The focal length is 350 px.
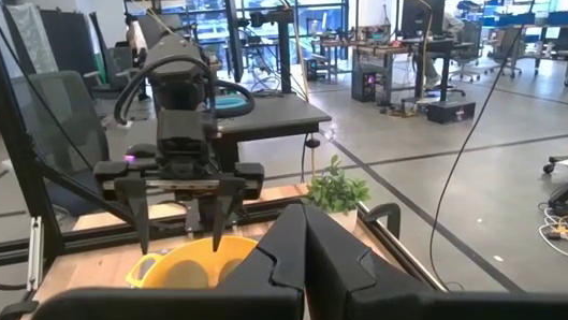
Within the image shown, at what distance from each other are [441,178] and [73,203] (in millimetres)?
2648

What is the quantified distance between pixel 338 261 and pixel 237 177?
0.330 meters

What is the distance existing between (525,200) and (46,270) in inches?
112.81

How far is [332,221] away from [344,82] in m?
6.530

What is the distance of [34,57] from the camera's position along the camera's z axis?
4.017 meters

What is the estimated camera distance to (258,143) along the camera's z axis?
3937mm

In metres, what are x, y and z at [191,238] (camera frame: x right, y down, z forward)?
(-0.218, 0.186, 0.817)

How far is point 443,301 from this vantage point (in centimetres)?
3.6

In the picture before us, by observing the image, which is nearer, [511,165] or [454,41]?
[511,165]

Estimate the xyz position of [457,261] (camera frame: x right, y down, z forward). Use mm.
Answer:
(968, 565, 1957)

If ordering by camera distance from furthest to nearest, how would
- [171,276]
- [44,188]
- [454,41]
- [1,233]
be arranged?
1. [454,41]
2. [1,233]
3. [44,188]
4. [171,276]

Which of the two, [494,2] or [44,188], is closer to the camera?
[44,188]

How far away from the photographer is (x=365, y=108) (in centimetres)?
505.5

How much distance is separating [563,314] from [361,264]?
35 mm

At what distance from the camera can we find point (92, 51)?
503.3 centimetres

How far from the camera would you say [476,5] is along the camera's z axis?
5.205 m

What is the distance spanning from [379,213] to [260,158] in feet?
9.009

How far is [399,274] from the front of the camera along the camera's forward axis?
0.065 meters

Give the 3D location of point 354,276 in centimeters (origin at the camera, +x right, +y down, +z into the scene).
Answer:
(1.3, 2.1, 6.4)

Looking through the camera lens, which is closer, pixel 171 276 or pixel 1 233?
pixel 171 276

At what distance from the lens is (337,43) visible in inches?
217.67

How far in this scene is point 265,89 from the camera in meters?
1.722

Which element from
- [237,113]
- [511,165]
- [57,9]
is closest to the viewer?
[237,113]
